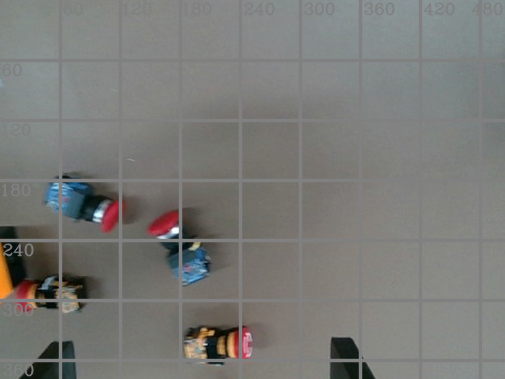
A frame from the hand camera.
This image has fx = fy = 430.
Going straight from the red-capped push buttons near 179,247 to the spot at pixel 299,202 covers 139 millimetres.
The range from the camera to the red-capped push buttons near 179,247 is 471 millimetres.
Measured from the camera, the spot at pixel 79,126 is 455 millimetres away.
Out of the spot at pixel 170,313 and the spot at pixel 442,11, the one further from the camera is the spot at pixel 170,313.
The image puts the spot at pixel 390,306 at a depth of 494 millimetres.
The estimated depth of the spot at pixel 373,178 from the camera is 448 millimetres.
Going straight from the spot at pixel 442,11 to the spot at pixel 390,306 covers 309 millimetres.
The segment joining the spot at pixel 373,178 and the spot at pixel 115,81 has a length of 282 millimetres.
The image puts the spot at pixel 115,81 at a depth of 436 millimetres.
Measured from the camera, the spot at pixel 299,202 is 463 millimetres away.
